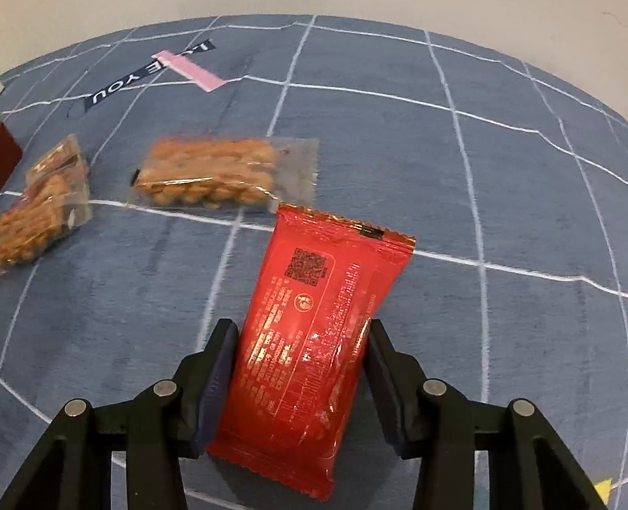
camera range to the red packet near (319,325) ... 11 centimetres
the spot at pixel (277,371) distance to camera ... 10 centimetres
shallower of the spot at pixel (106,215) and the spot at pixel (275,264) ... the spot at pixel (275,264)
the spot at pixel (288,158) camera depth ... 17 centimetres
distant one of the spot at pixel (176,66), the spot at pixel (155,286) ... the spot at pixel (176,66)
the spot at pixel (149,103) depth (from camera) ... 20 centimetres
